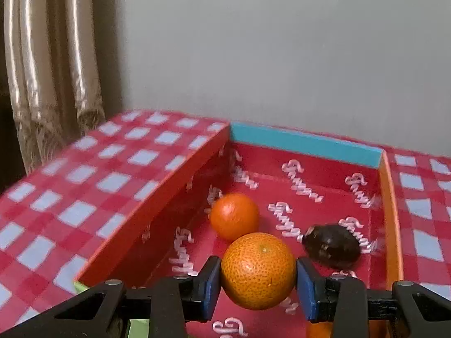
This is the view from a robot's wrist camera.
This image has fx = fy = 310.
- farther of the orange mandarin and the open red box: the open red box
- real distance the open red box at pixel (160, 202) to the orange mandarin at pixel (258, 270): 12 cm
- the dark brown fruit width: 4 cm
